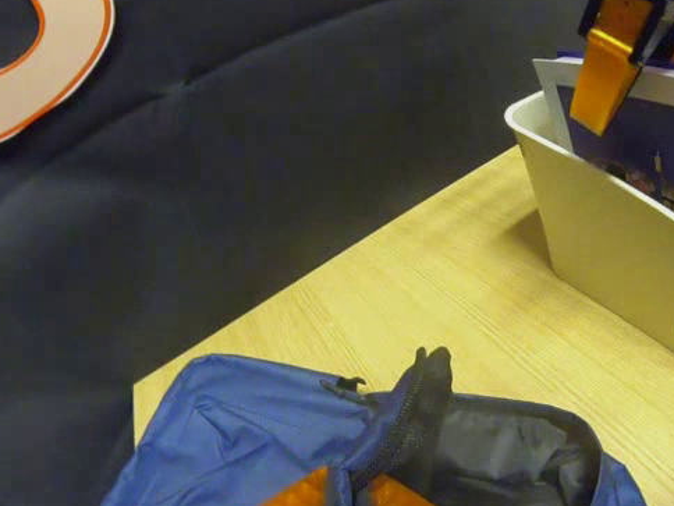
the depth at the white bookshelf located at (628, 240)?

28.3 centimetres.

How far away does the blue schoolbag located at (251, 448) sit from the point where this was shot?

28.7 centimetres.

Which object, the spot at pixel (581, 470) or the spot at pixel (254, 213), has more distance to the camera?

The spot at pixel (254, 213).

